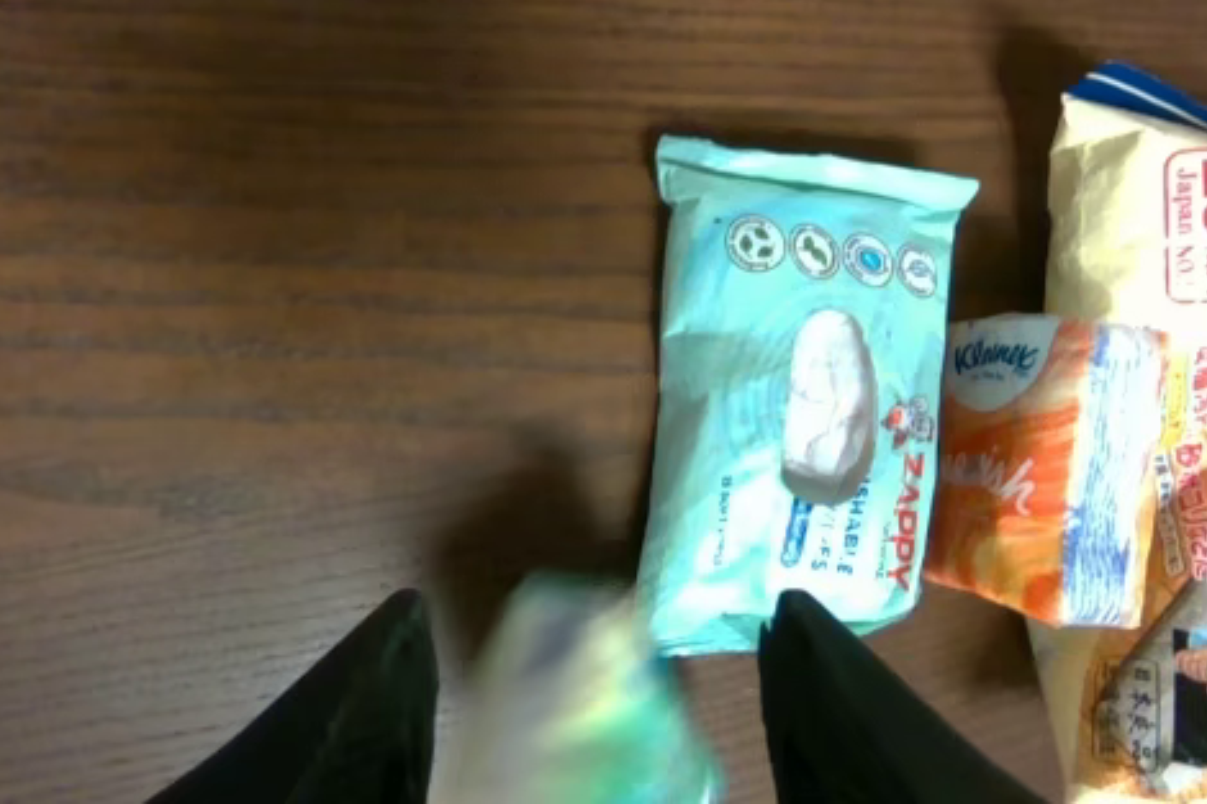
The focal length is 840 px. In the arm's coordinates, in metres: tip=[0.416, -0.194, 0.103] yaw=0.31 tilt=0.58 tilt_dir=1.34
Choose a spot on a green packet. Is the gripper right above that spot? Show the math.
Green packet: pixel (810, 235)
Going straight down, the gripper lands at: (438, 496)
Offset right in the picture ≈ 0.083 m
Offset up in the picture ≈ 0.064 m
Picture right, in the arm's axes = (cos(yaw), sin(yaw)) = (cos(0.31), sin(0.31)) = (0.952, 0.305)
Picture up, in the arm's axes = (-sin(yaw), cos(yaw)) = (-0.305, 0.952)
Move = offset right × picture right + offset up × picture up = 0.083 × (0.952, 0.305) + 0.064 × (-0.305, 0.952) = (0.059, 0.086) m
Target = tip + move = (0.416, -0.194) + (0.059, 0.086) = (0.475, -0.108) m
Distance to move = √(0.059² + 0.086²) = 0.104 m
Lined up (within 0.02 m)? 0.104 ≥ 0.02, so no
